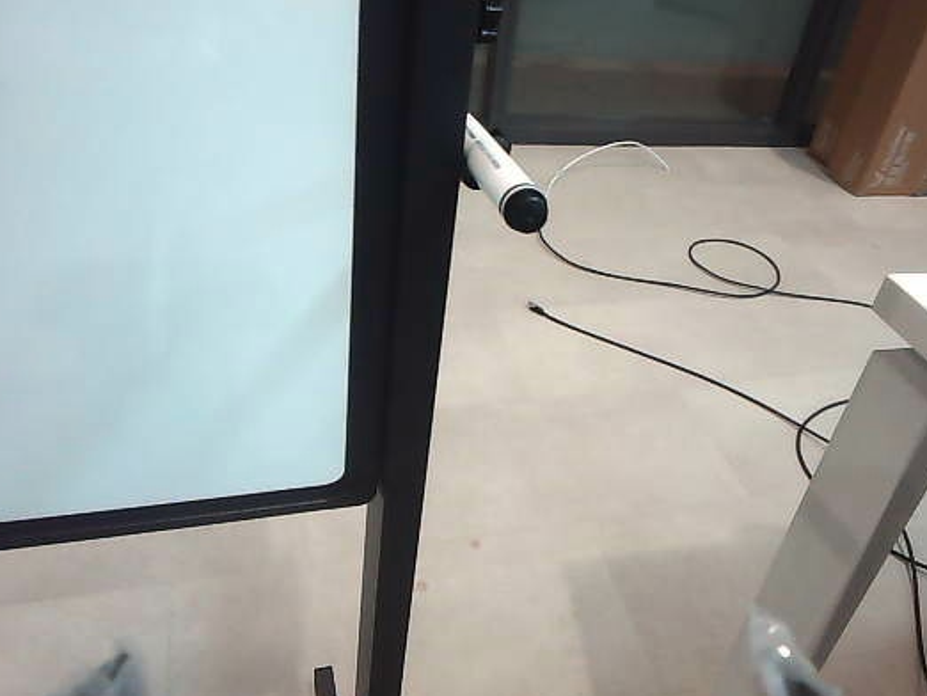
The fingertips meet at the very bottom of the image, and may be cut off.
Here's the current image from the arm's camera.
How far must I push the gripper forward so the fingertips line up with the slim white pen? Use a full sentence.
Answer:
Projected onto the approach axis, the distance from the fingertips to the slim white pen comes to 193 mm.
